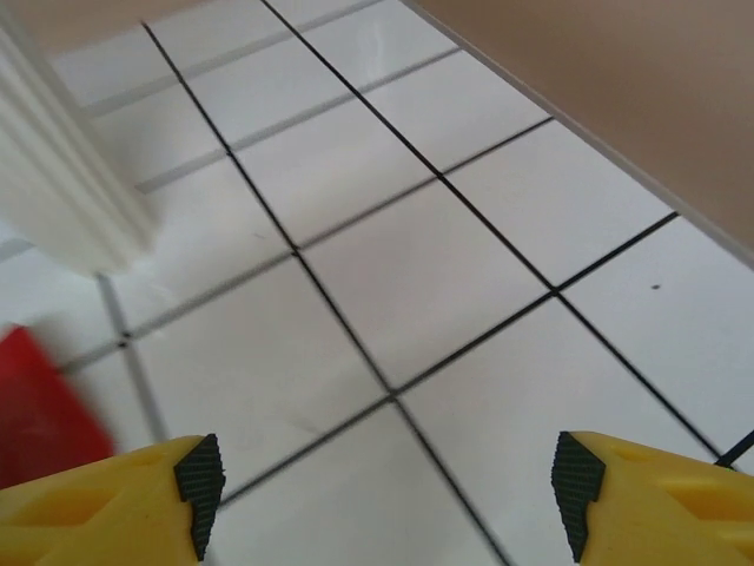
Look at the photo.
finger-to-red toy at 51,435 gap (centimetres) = 19
